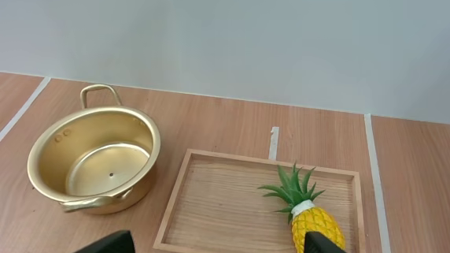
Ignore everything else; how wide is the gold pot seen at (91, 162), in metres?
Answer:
Approximately 0.160 m
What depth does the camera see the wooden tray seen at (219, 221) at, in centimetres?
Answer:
Approximately 41.0 cm
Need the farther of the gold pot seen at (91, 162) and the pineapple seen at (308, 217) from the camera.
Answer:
The gold pot
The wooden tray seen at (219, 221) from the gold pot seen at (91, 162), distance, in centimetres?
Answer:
Approximately 21.5 cm
